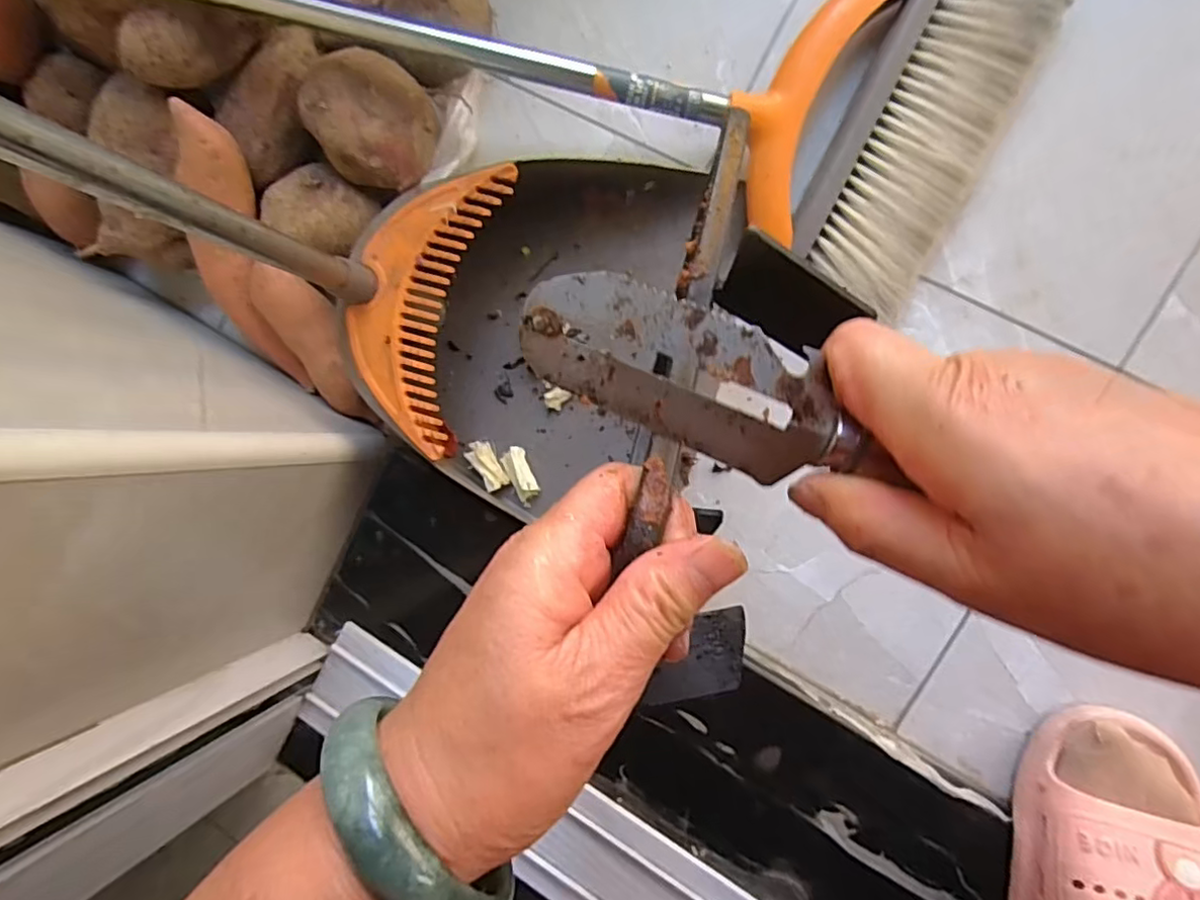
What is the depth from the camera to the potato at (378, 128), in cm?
44.0
